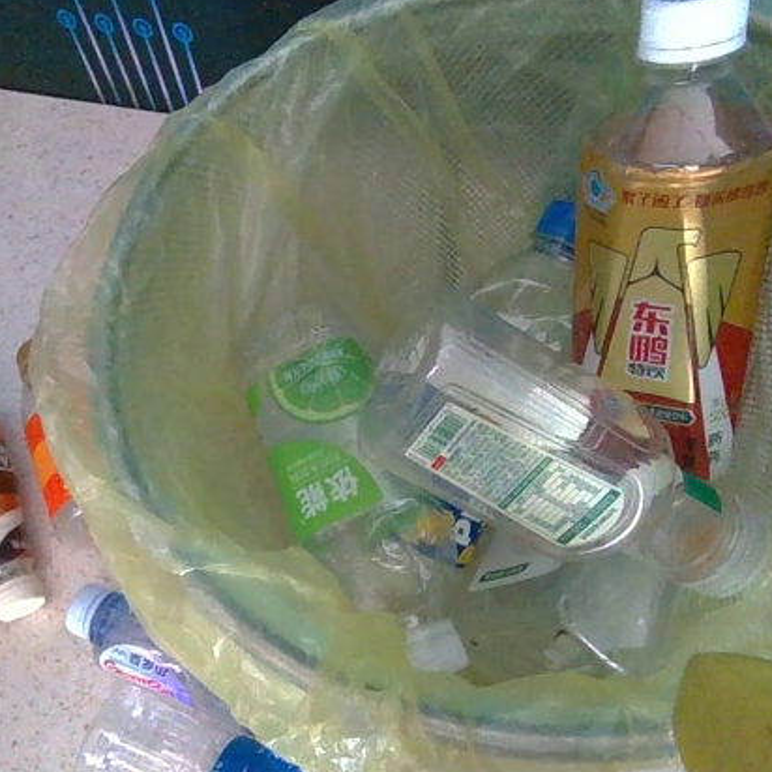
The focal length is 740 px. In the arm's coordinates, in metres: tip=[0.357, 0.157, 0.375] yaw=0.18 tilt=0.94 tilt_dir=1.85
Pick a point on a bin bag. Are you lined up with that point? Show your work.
Bin bag: at (343, 737)
Where the gripper would land if it went straight down: (356, 734)
Gap right in the image ≈ -0.003 m
Gap up in the image ≈ 0.000 m
Image right, in the arm's axes = (cos(yaw), sin(yaw)) = (cos(0.18), sin(0.18)) = (0.984, 0.179)
Image up, in the arm's axes = (-sin(yaw), cos(yaw)) = (-0.179, 0.984)
Move = gap right × image right + gap up × image up = -0.003 × (0.984, 0.179) + 0.000 × (-0.179, 0.984) = (-0.003, -0.001) m
New position = tip + move = (0.357, 0.157) + (-0.003, -0.001) = (0.354, 0.156) m
Distance to move = √((-0.003)² + (-0.001)²) = 0.003 m
Lined up (within 0.02 m)? 0.003 < 0.02, so yes
